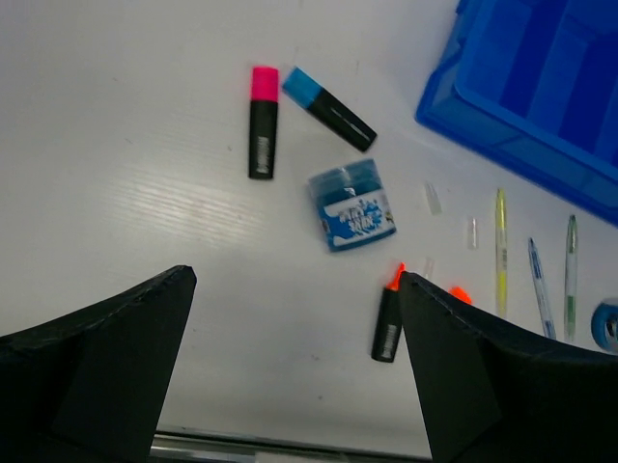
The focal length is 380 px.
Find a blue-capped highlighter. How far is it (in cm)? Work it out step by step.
Location: (301, 87)
Edges: (288, 77), (371, 143)
Apparent size = √((371 − 288)² + (143 − 77)²) = 106 px
Physical size ≈ 10.2 cm
Distance = focal length × physical size / apparent size = 380 × 10.2 / 106 = 36.6 cm
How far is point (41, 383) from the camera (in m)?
0.07
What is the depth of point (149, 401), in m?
0.11
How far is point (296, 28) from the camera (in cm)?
37.3
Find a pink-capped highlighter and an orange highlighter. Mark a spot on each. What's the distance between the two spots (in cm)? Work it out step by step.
Pink-capped highlighter: at (265, 84), depth ≈ 35.0 cm
Orange highlighter: at (387, 335), depth ≈ 37.2 cm
Offset across the image ≈ 26.6 cm
Depth offset = 37.2 − 35.0 = 2.2 cm
Total distance = √(offset across the image² + depth offset²) = √(26.6² + 2.2²) = 26.7 cm
